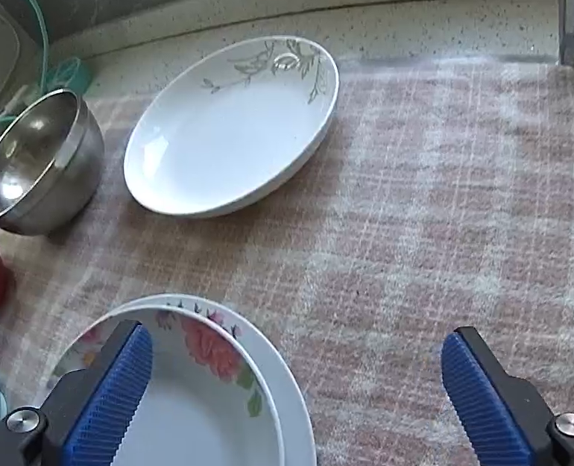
**Tell me the depth offset from the spot at pixel (500,427) to the spot at pixel (328,258).**
19 centimetres.

**Tell me the depth offset from the spot at pixel (191,306) to the spot at pixel (337,148).**
5 centimetres.

**Tell me the depth offset from the spot at pixel (379,419) to the spot at pixel (209,287).**
8 centimetres.

**how far is it the spot at pixel (393,413) to the spot at pixel (337,148)**
18 centimetres.

